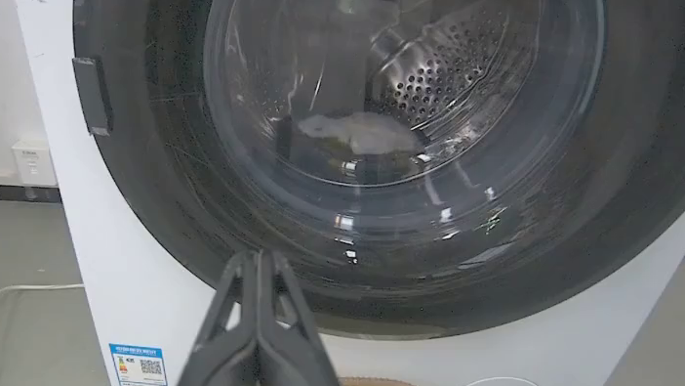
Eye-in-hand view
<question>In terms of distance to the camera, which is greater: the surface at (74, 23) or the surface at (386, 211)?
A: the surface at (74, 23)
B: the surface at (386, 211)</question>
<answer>B</answer>
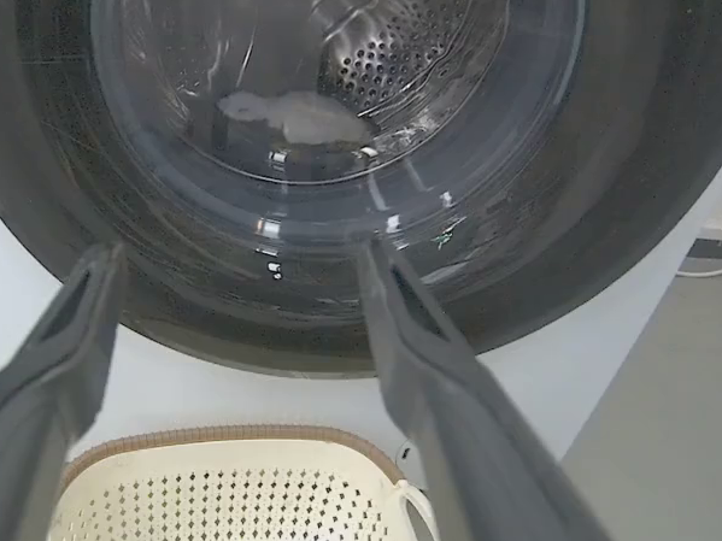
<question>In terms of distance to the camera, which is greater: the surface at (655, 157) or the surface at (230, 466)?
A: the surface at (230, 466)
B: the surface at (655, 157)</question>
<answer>A</answer>
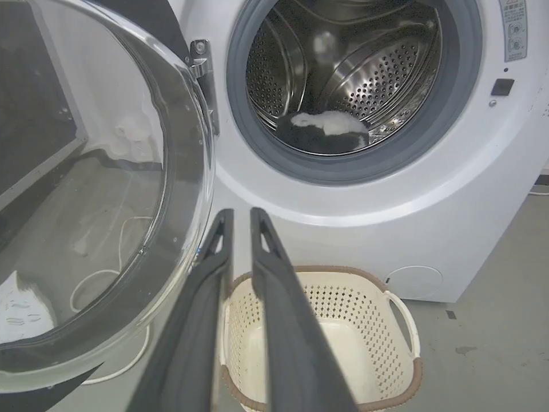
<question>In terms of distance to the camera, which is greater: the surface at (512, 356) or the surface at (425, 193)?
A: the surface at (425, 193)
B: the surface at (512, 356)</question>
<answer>B</answer>
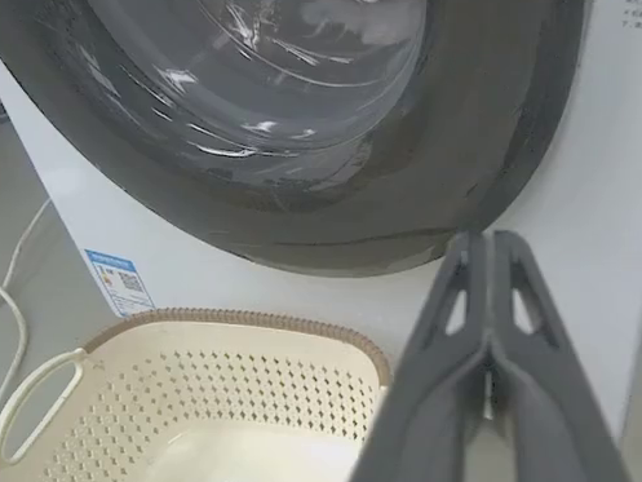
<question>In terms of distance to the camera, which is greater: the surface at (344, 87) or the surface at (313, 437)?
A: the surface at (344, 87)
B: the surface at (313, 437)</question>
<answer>B</answer>
